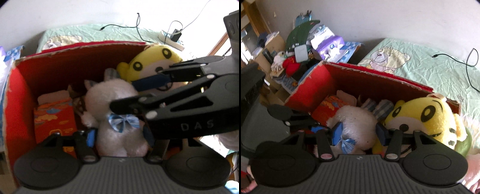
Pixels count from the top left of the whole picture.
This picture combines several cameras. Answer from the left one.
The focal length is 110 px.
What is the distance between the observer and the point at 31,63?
118 mm

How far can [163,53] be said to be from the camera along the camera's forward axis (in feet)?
0.50

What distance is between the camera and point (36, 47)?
39.0 cm

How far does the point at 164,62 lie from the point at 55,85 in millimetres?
200

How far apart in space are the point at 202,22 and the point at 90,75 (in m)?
1.01

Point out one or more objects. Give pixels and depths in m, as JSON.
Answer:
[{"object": "yellow tiger plush", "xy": [149, 64], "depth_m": 0.162}, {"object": "power strip", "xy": [170, 41], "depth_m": 0.504}, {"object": "red cardboard box", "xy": [59, 59], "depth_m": 0.143}, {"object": "white bunny plush", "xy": [119, 134], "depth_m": 0.120}]

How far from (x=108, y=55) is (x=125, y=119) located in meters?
0.12

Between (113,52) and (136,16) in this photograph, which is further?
(136,16)

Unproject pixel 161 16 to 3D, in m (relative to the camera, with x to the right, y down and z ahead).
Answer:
(0.238, -0.499, 0.502)

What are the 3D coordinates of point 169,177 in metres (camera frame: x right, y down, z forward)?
(0.024, 0.039, 0.040)

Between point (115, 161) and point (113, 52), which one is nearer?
point (115, 161)

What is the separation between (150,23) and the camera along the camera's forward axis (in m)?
0.54

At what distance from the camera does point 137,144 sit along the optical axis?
0.12 m

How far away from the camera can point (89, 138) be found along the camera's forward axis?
3.94 inches

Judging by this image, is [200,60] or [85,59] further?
[85,59]

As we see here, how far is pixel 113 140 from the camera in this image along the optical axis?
4.60 inches

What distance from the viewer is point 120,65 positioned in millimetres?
210

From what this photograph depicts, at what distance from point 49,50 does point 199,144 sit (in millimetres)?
209
